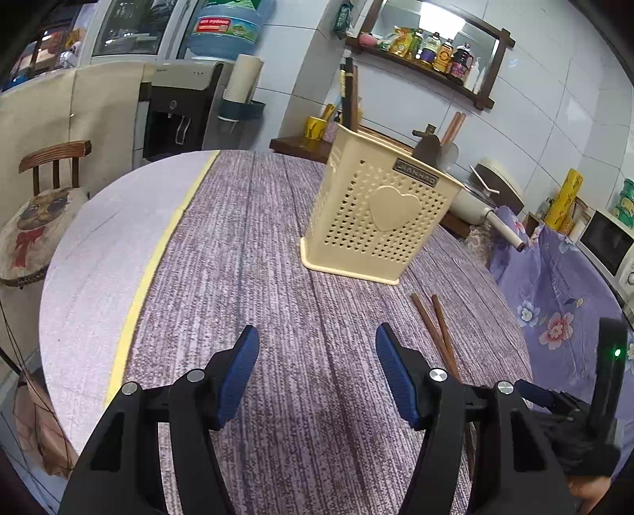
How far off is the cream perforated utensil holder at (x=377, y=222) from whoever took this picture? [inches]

Around 9.3 in

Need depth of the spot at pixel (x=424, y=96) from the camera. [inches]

Around 34.2 in

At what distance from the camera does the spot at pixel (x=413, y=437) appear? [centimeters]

Around 14.6 cm

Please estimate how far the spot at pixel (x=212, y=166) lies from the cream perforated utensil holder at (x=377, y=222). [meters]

Around 0.341 m

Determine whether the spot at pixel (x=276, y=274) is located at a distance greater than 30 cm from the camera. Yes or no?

No

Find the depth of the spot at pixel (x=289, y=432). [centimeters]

Around 13.1 cm

